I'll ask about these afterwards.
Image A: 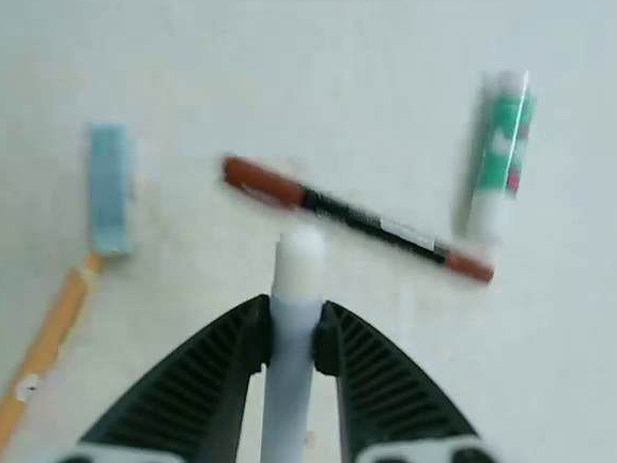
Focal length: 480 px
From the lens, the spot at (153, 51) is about 234 millimetres away.
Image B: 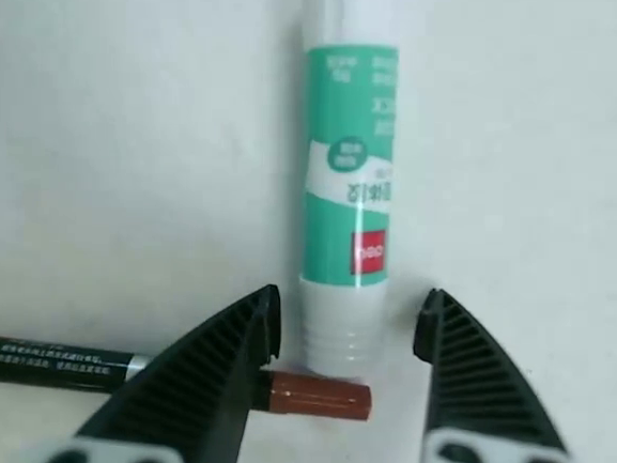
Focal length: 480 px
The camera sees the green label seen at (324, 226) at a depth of 127 millimetres.
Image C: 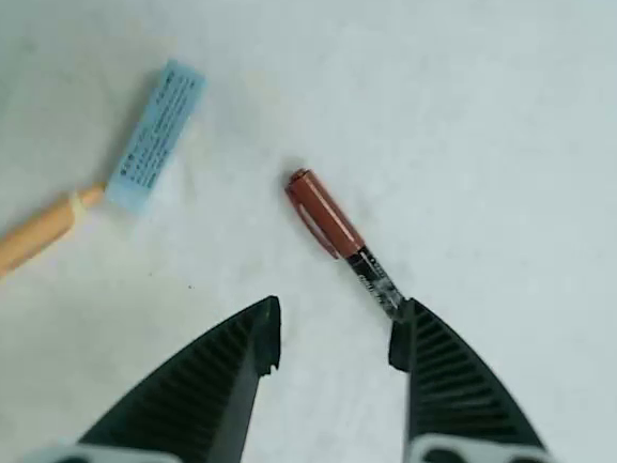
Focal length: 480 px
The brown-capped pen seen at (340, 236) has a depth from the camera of 221 millimetres.
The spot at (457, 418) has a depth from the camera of 88 millimetres.
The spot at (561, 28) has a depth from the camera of 233 millimetres.
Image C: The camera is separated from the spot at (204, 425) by 87 millimetres.
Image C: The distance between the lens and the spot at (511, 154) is 235 millimetres.
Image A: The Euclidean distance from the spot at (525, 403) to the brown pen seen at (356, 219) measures 123 millimetres.
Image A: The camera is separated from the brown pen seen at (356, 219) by 240 millimetres.
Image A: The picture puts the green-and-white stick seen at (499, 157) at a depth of 242 millimetres.
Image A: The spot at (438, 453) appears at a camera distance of 78 millimetres.
